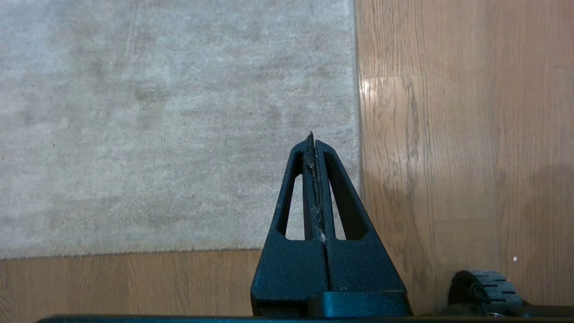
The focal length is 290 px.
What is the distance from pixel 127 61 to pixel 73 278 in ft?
1.583

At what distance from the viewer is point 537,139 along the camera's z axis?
583 millimetres

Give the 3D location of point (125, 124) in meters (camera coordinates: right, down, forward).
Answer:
(-0.336, -0.089, 0.608)

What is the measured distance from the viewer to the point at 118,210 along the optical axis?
0.612m

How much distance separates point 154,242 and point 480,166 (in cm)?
69.1

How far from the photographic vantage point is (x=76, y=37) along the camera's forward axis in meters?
0.609

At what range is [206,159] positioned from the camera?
0.601m

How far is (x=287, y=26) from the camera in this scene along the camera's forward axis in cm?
59.4

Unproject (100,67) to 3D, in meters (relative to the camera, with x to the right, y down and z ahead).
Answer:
(-0.391, -0.211, 0.608)

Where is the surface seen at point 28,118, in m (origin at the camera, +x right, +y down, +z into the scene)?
(-0.548, -0.105, 0.615)

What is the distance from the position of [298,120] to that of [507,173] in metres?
0.440

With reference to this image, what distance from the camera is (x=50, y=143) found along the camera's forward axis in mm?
615

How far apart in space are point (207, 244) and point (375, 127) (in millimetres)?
421

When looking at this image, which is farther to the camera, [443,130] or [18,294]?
[18,294]

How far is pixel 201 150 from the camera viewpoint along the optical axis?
0.602 meters

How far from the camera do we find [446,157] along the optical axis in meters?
0.591

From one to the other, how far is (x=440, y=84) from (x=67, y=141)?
0.788 meters

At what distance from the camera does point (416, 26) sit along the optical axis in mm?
591

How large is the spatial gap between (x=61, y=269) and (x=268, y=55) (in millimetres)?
643

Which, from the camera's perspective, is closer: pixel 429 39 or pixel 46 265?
pixel 429 39

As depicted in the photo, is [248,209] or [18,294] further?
[18,294]
